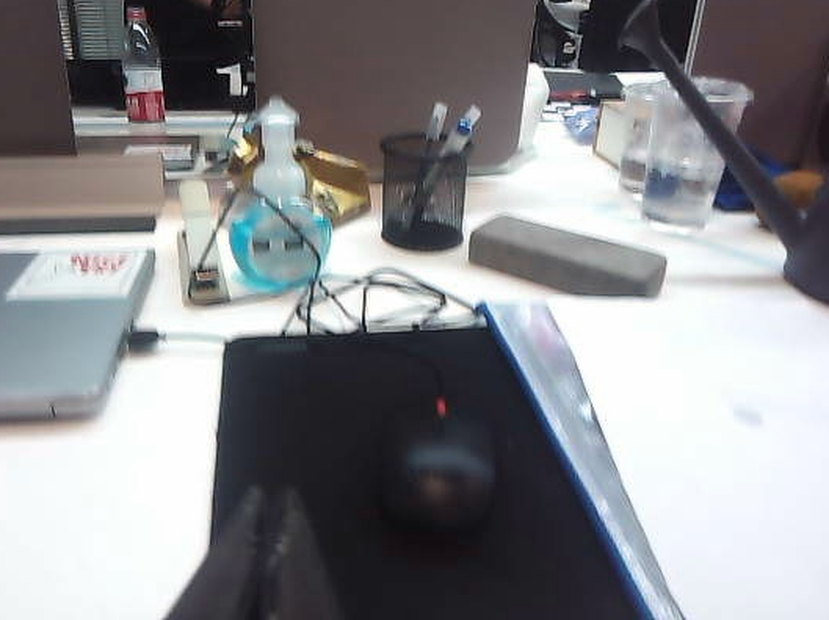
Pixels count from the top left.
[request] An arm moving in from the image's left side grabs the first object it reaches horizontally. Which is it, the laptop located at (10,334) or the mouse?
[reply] The laptop
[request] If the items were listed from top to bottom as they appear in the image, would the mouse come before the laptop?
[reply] No
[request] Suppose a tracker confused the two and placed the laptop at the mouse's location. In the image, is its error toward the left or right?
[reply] Right
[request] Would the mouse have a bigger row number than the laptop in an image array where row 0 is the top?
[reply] Yes
